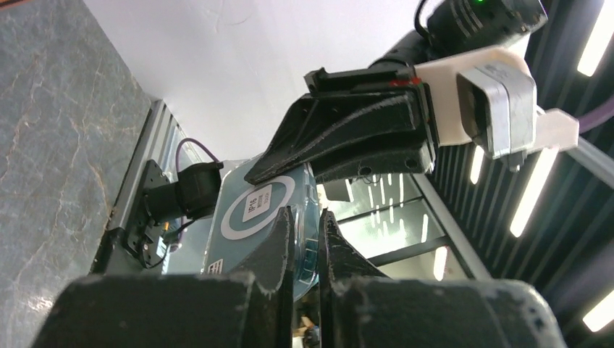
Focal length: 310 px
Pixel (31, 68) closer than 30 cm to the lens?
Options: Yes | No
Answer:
No
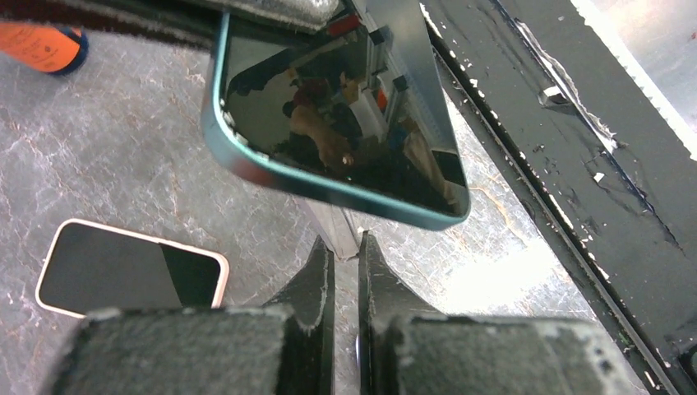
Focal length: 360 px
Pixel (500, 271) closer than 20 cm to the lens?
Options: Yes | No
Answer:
No
